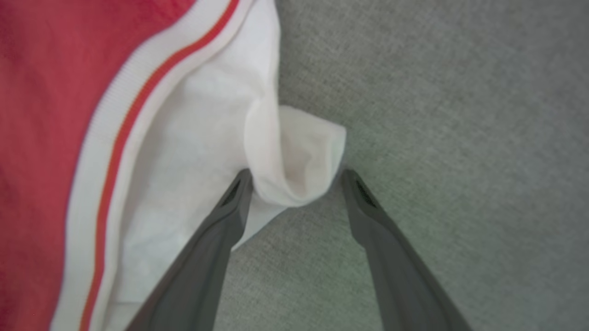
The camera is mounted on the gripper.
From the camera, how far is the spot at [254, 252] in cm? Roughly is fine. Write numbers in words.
eleven centimetres
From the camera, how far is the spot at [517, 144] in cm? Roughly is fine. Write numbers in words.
nine centimetres
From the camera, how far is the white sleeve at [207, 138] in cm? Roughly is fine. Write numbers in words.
nine centimetres
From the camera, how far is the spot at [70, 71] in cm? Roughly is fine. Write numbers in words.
nine centimetres
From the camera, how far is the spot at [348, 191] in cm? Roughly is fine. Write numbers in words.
nine centimetres
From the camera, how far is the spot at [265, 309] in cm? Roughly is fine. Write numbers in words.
twelve centimetres
